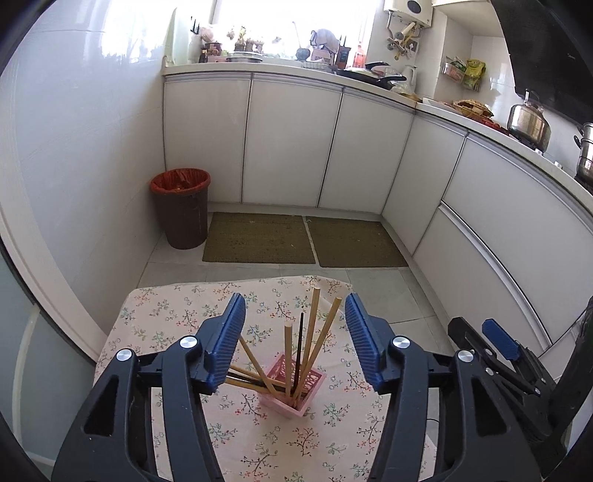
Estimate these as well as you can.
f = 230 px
[request] Estimate depth: the red liner at (180, 180).
[reply] Roughly 0.931 meters.
[request] How far is the floral cloth at (167, 315) from where the picture was taken?
[reply] Roughly 0.417 meters.
[request] how far away is the pink lattice holder at (297, 389) from the camera in this shot
[reply] Roughly 0.283 meters.
[request] What's farther from the viewpoint: pixel (146, 136) or pixel (160, 233)?
[reply] Pixel (160, 233).
[request] From where this photo was taken, how far away is pixel (330, 173)?
[reply] Roughly 1.116 meters.
